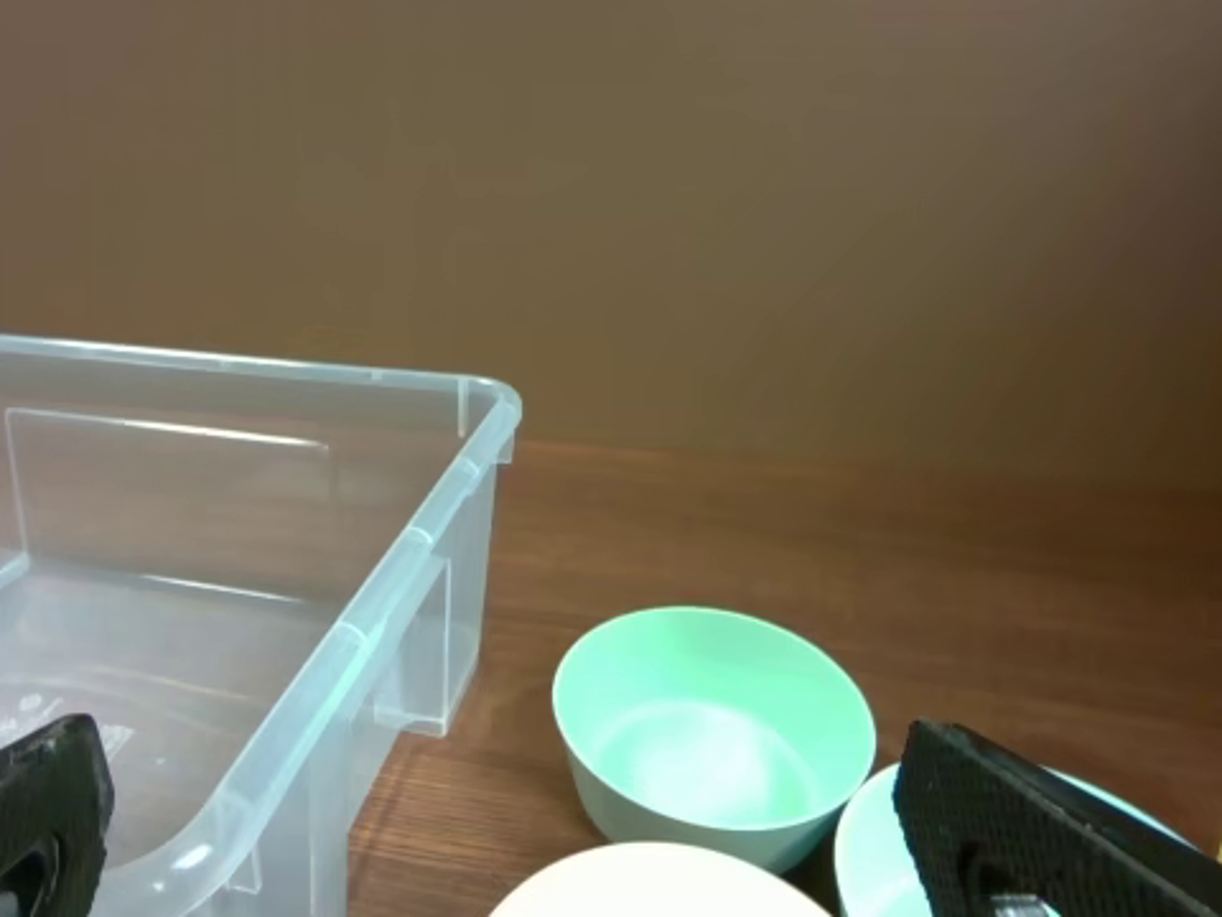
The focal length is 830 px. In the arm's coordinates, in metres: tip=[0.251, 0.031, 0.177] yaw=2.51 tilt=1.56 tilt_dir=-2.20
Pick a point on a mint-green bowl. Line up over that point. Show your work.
Mint-green bowl: pixel (711, 711)
Going straight down, the gripper lands: below the image
Error right in the image ≈ 0.083 m
Error up in the image ≈ 0.212 m
Image right, in the arm's axes = (cos(yaw), sin(yaw)) = (cos(2.51), sin(2.51)) = (-0.807, 0.590)
Image up, in the arm's axes = (-sin(yaw), cos(yaw)) = (-0.590, -0.807)
Move = error right × image right + error up × image up = 0.083 × (-0.807, 0.590) + 0.212 × (-0.590, -0.807) = (-0.192, -0.122) m
Target = tip + move = (0.251, 0.031) + (-0.192, -0.122) = (0.059, -0.091) m
Distance to move = √((-0.192)² + (-0.122)²) = 0.227 m
Already lined up (within 0.02 m)? 0.227 ≥ 0.02, so no
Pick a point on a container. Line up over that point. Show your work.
Container: pixel (138, 536)
Going straight down, the gripper lands: below the image
Error right in the image ≈ -0.212 m
Error up in the image ≈ 0.316 m
Image right, in the arm's axes = (cos(yaw), sin(yaw)) = (cos(2.51), sin(2.51)) = (-0.807, 0.590)
Image up, in the arm's axes = (-sin(yaw), cos(yaw)) = (-0.590, -0.807)
Move = error right × image right + error up × image up = -0.212 × (-0.807, 0.590) + 0.316 × (-0.590, -0.807) = (-0.015, -0.380) m
Target = tip + move = (0.251, 0.031) + (-0.015, -0.380) = (0.236, -0.349) m
Distance to move = √((-0.015)² + (-0.380)²) = 0.380 m
Already lined up (within 0.02 m)? 0.380 ≥ 0.02, so no
